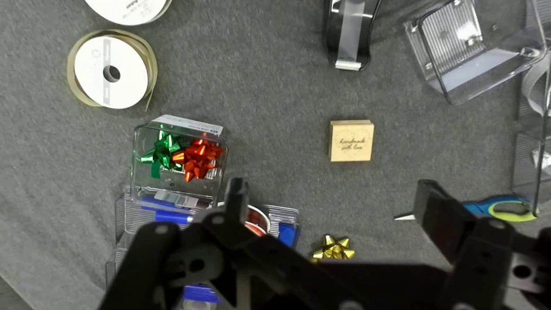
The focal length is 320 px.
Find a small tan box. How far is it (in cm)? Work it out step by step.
Location: (351, 141)
Edge pixels: (329, 141), (373, 141)
Size in pixels = 373 - 329 = 44 px
Actual size ≈ 5.6 cm
Distance = focal length · actual size / size in pixels = 320 · 5.6 / 44 = 40.7 cm
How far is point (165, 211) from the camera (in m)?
0.45
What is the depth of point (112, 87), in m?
0.38
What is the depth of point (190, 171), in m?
0.38
